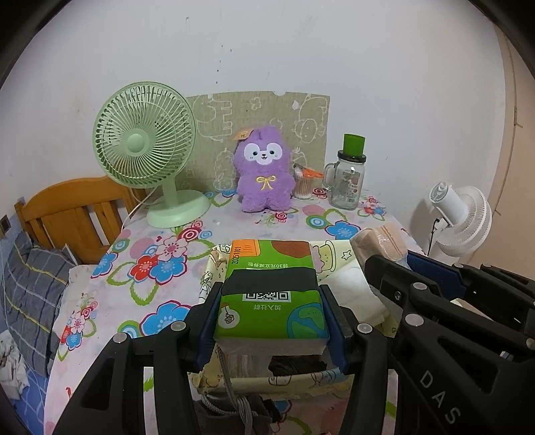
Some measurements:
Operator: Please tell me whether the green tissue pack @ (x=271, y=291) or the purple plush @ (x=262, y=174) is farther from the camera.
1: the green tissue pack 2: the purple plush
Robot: 2
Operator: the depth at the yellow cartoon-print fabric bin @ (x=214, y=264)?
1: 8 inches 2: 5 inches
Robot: 1
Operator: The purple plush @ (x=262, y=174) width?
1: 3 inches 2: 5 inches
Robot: 2
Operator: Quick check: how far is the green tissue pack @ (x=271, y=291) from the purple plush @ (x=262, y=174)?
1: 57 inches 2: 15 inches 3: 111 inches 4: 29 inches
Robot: 2
